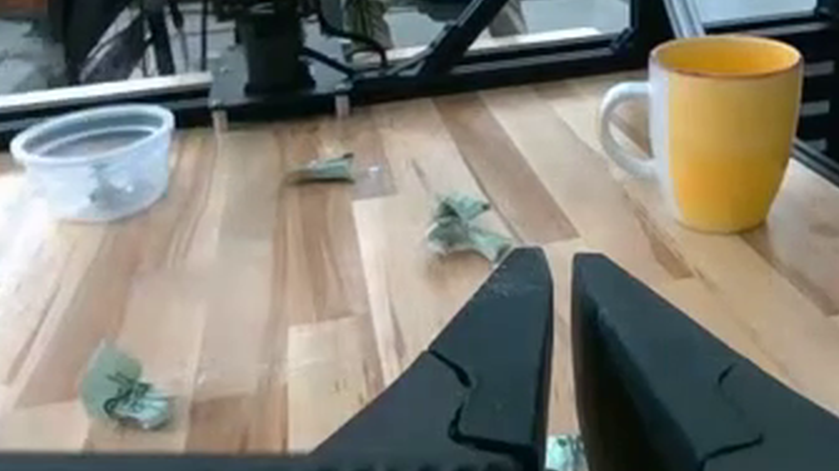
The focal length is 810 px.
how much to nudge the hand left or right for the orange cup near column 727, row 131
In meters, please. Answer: Right 0.12 m.
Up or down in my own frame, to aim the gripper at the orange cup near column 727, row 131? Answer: Down.
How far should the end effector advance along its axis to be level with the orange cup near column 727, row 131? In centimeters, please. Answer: 34 cm.
